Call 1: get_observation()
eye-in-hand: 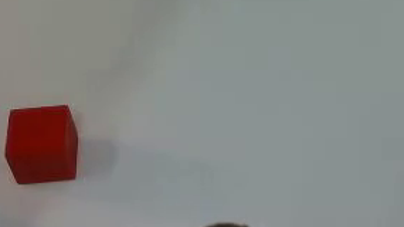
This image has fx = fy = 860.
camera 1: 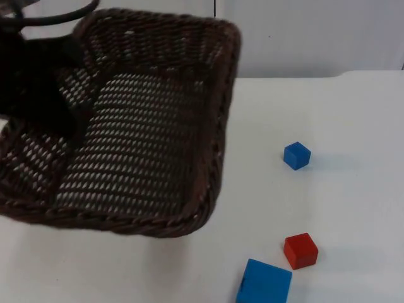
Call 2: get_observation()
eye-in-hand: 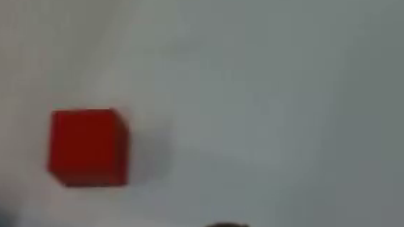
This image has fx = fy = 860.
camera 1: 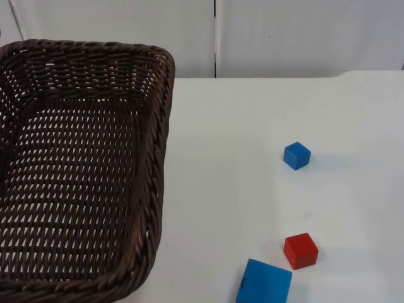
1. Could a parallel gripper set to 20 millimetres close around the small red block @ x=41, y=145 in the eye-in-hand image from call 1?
No
